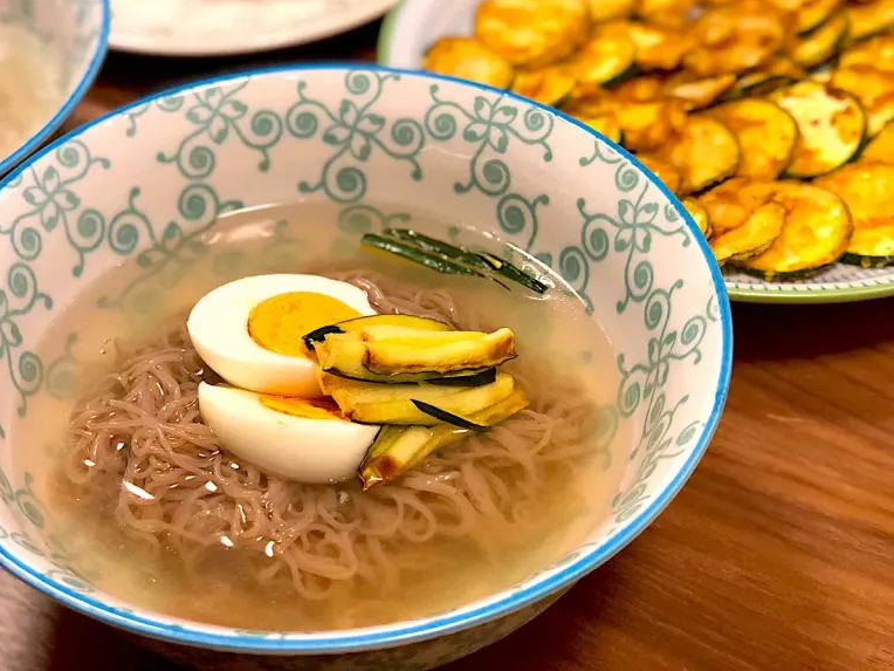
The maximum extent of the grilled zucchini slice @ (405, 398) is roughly 5.3 centimeters.
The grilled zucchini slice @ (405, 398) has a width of 1.2 centimeters.
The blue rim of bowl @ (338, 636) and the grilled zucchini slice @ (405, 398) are 9.7 centimeters apart.
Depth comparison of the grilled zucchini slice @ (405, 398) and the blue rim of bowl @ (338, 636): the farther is the grilled zucchini slice.
